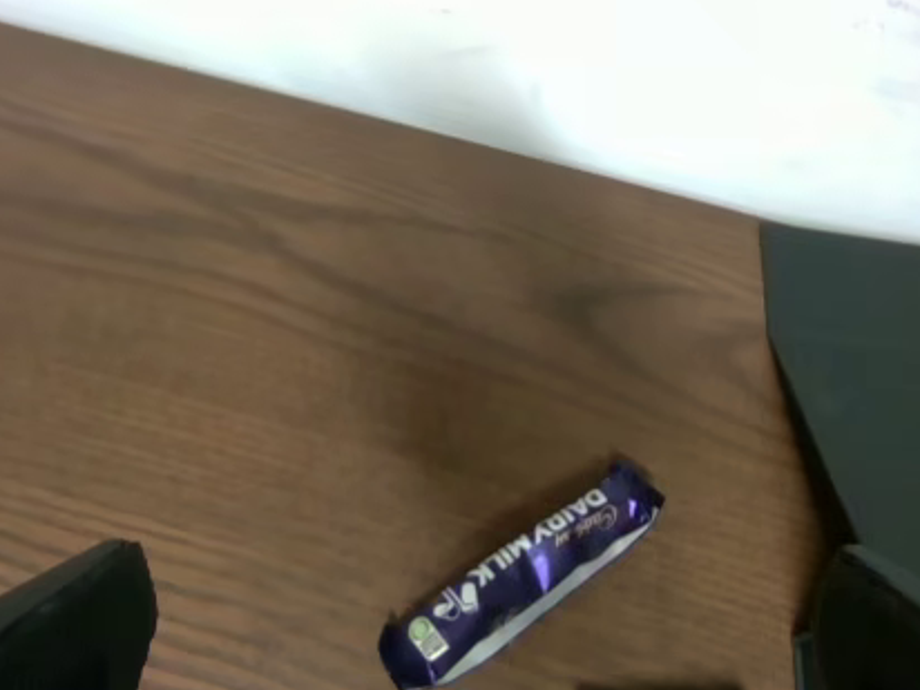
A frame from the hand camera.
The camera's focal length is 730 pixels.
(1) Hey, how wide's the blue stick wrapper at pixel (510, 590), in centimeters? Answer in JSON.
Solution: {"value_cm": 3.5}
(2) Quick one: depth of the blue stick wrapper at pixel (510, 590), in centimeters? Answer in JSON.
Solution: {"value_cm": 31.9}
